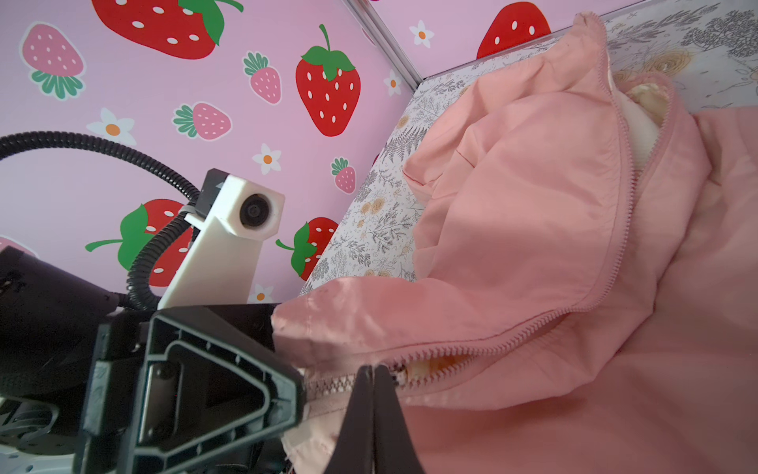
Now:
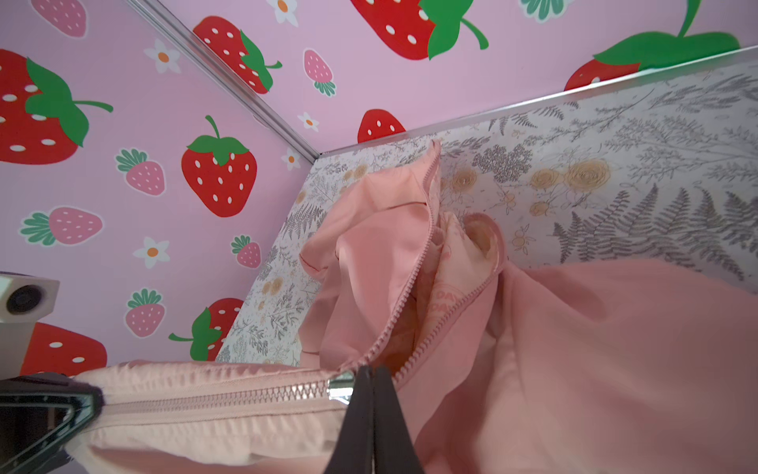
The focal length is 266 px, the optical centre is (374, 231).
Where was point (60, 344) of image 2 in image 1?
hidden
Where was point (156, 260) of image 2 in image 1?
[270, 168]
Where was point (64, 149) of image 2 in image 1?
[205, 45]
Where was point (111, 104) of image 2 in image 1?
[242, 4]
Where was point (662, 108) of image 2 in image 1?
out of view
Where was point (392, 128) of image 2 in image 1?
[532, 30]
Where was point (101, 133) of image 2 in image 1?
[233, 33]
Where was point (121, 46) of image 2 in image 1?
out of view
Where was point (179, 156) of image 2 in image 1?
[294, 65]
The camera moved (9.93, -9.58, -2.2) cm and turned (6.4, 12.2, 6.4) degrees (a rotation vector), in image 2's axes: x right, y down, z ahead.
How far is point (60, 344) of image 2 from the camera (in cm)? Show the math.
Match in image 1: hidden, so can't triangulate
Depth by eye ≈ 48.8 cm
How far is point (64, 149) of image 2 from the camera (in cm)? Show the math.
Match in image 1: (205, 45)
Lens distortion: small, but non-square pixels can throw off triangulation
Depth by eye ≈ 47.9 cm
